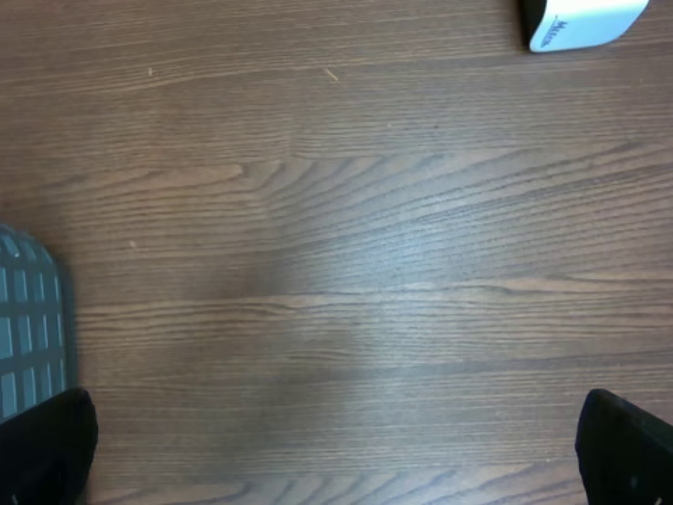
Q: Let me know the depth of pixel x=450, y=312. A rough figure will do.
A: around 16 in
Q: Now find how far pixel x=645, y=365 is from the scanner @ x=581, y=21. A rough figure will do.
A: around 12 in
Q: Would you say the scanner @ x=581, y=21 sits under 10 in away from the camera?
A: no
